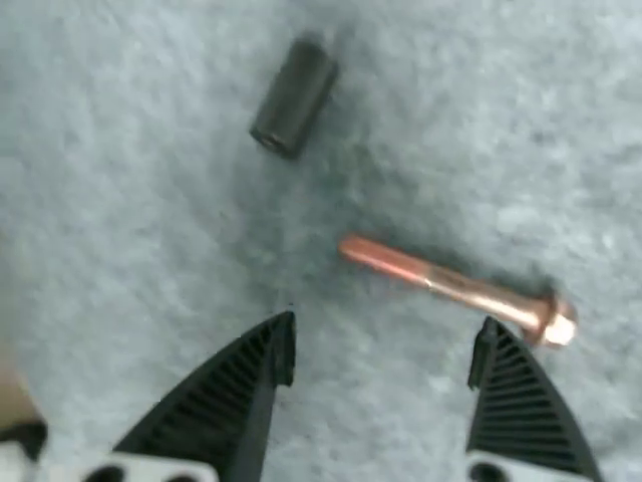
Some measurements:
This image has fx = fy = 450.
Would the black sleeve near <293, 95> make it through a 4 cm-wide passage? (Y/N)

Y

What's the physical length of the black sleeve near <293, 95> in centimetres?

3.7

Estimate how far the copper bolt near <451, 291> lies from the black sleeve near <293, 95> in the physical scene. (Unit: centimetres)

8.1

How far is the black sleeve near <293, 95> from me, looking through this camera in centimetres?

14.6

